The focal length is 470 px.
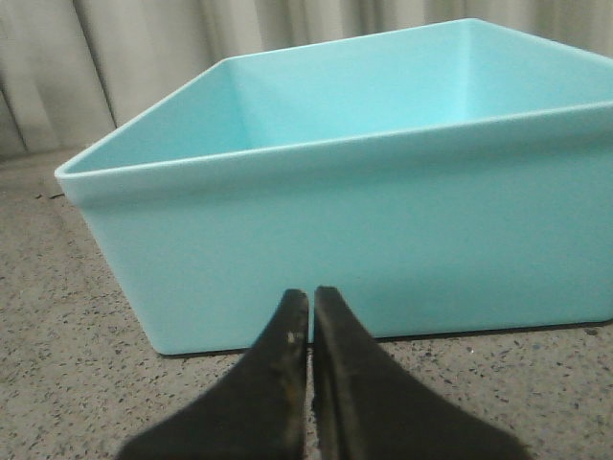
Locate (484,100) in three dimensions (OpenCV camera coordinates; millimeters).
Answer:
(151, -94, 405)

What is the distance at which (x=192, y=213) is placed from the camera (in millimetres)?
193

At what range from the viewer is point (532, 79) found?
0.301m

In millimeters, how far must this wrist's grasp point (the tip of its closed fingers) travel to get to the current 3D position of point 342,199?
80

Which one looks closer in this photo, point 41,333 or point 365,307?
point 365,307

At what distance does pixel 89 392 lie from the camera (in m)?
0.231

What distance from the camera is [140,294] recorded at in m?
0.217

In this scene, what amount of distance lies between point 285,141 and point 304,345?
1.390 ft

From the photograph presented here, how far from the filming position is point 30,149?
72.1 centimetres

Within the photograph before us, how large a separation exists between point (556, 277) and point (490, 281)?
26 mm

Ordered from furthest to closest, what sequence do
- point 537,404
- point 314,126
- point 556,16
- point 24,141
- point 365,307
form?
point 24,141
point 556,16
point 314,126
point 365,307
point 537,404

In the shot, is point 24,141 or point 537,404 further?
point 24,141

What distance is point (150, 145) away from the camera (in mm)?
278

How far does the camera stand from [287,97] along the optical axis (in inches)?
18.83

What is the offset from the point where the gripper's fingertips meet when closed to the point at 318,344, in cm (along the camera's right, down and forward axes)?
(0.3, -0.7, -2.3)

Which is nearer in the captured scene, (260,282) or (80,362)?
(260,282)

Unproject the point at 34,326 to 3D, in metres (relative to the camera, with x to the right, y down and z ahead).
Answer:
(-0.166, 0.070, 0.289)

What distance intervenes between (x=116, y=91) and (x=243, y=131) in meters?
0.301

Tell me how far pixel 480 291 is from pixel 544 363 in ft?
0.127

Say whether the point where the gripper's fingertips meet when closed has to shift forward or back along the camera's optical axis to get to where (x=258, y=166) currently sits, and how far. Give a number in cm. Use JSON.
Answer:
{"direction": "forward", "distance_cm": 6.4}

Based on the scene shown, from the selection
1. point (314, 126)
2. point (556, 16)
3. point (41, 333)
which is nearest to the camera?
point (41, 333)

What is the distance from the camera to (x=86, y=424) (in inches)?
8.41

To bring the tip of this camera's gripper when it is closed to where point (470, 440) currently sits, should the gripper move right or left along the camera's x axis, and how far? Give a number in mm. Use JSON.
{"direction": "right", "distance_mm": 19}

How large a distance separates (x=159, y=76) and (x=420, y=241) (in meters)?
0.564

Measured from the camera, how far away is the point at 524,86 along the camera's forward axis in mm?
315

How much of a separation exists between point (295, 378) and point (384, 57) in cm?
42.7

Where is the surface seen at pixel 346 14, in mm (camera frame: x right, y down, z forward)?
(50, -252, 610)
